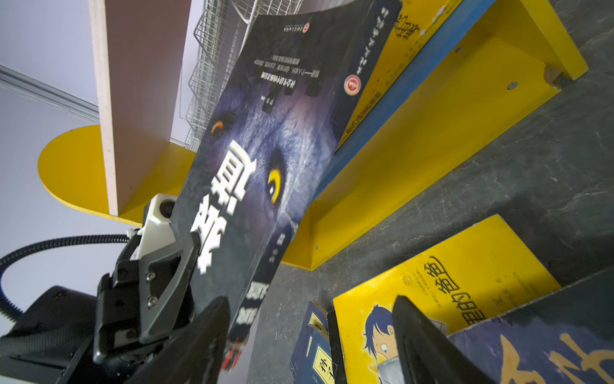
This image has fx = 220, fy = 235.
- Which of the yellow book located at (478,275) or the dark wolf book located at (308,59) could the wrist camera touch with a longer straight move? Return JSON.
- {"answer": "the yellow book"}
- If this photo were rotated 180 degrees, which side of the yellow book located at (478,275) would the dark wolf book located at (308,59) be on: left or right? Return JSON.
- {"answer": "right"}
- If they were exactly equal in size, which would fill more of the frame: the dark wolf book located at (308,59) or the yellow book located at (478,275)? Return JSON.
- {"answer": "the dark wolf book"}
